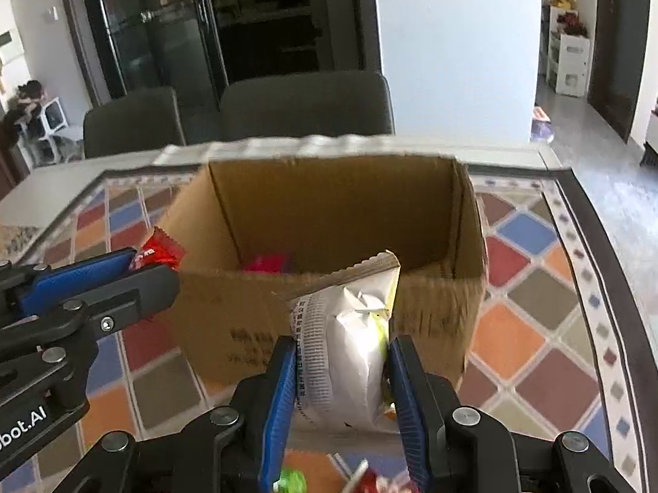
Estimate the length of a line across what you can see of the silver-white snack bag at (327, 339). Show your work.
Physical span ≈ 2.8 cm
Opposite edges: (294, 339), (388, 341)
Span in pixels = sqrt((388 - 294)^2 + (341 - 339)^2) = 94 px
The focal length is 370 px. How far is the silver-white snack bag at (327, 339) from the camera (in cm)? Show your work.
Distance = focal length * physical span / span in pixels = 370 * 2.8 / 94 = 11.0 cm
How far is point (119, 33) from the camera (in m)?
1.423
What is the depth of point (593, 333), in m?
0.305
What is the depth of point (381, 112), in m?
0.681
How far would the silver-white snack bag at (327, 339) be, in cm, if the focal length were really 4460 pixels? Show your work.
Distance = focal length * physical span / span in pixels = 4460 * 2.8 / 94 = 132.9 cm
